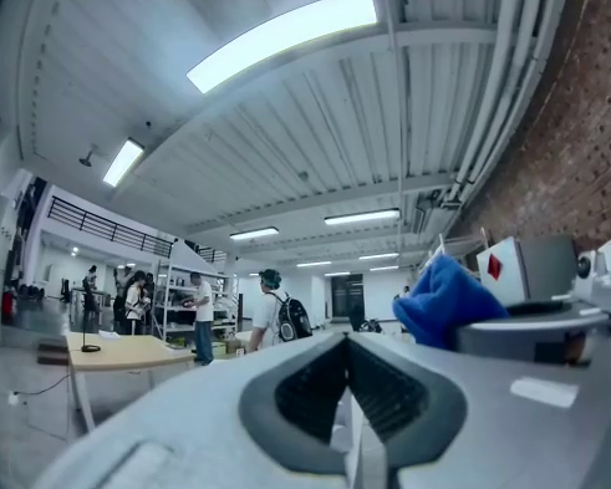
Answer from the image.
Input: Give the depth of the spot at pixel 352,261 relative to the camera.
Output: 469.8 cm
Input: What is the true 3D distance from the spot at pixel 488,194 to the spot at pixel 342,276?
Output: 394.3 cm
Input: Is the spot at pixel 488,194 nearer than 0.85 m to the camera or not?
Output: nope
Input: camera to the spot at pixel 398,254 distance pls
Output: 418.2 cm
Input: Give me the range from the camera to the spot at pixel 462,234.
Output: 249.2 cm
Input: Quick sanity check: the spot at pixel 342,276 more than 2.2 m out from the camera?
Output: yep
